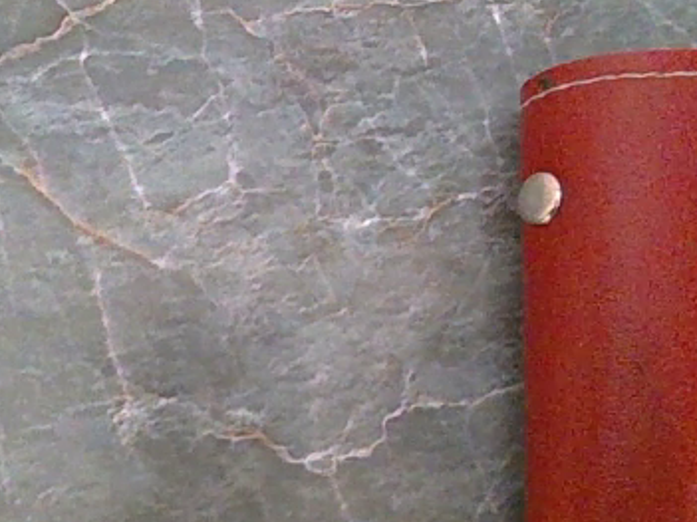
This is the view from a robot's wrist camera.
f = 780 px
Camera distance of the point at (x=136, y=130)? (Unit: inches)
About 4 inches.
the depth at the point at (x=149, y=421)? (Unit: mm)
98 millimetres from the camera.
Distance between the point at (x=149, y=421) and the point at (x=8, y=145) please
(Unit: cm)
They're about 4 centimetres apart.
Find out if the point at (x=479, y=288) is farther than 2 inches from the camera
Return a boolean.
True
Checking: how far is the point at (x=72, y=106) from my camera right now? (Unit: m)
I'd say 0.10 metres.
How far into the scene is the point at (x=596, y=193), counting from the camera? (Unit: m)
Close to 0.10 metres.
